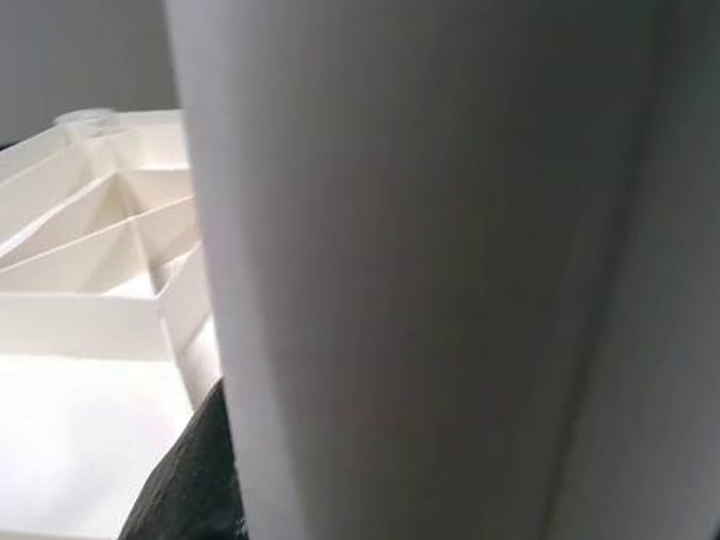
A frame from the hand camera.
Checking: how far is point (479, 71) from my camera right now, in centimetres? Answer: 4.3
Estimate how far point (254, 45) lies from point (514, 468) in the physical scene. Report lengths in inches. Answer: 1.8
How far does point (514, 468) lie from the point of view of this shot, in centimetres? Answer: 5.6
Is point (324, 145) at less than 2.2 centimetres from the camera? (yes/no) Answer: No
